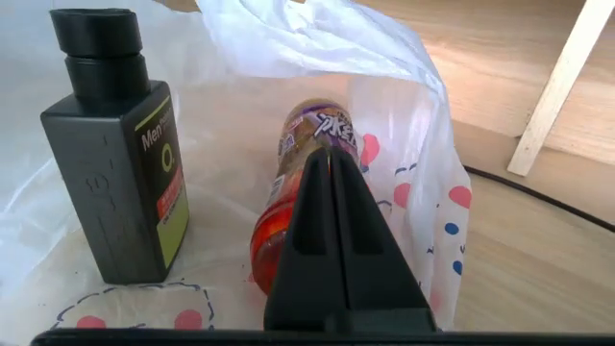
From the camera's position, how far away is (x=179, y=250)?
0.189m

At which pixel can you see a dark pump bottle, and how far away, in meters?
(110, 154), 0.128 meters

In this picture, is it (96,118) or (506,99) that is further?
(506,99)

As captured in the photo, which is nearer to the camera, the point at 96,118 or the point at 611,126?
the point at 96,118

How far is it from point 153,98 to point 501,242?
0.785 feet

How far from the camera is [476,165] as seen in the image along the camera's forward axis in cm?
32.6

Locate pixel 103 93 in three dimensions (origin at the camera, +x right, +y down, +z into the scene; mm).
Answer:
(-83, -33, 128)

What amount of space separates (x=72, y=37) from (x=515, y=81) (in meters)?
0.390

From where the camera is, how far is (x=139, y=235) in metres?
0.152

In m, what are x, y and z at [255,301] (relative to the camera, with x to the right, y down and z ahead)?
(-0.027, 0.067, 0.164)

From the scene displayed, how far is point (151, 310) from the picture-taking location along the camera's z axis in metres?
0.158

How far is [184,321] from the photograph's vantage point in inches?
6.10

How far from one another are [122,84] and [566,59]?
12.77 inches

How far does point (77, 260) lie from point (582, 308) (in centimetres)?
29.5

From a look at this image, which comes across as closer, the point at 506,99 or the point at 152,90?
the point at 152,90

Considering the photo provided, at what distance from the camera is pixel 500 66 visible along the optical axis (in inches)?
13.44

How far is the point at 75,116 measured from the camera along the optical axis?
12.0cm

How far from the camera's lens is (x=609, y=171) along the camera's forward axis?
0.322 m
